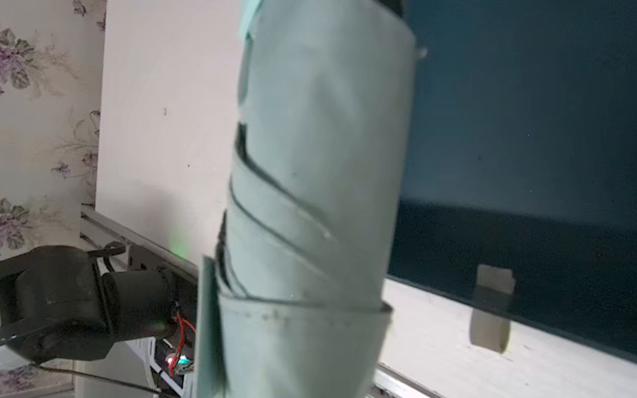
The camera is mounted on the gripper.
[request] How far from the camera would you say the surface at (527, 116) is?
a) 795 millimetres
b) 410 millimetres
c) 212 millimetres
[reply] c) 212 millimetres
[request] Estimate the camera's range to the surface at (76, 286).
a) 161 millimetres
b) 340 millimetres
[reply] b) 340 millimetres
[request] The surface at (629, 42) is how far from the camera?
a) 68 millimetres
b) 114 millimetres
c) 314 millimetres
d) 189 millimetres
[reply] d) 189 millimetres
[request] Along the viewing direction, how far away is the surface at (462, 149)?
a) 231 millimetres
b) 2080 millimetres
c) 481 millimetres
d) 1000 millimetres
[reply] a) 231 millimetres
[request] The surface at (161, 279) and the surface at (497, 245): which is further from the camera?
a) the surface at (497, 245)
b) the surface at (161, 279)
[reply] b) the surface at (161, 279)
